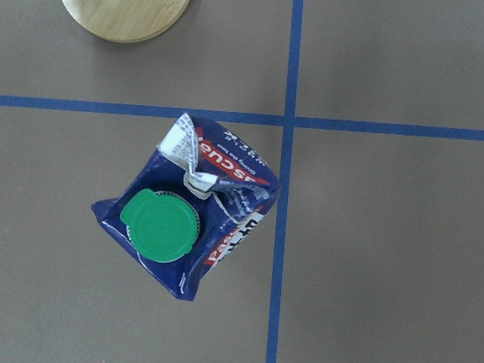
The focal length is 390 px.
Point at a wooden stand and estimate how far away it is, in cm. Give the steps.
Location: (122, 7)
Edge pixels: (66, 7), (185, 7)
Apparent size = 185 - 66 = 119 px
Physical size: about 11.2 cm
Distance from the camera = focal length * physical size / apparent size = 390 * 11.2 / 119 = 36.7 cm
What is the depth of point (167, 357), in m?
0.38
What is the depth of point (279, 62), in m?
0.38
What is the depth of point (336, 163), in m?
0.38
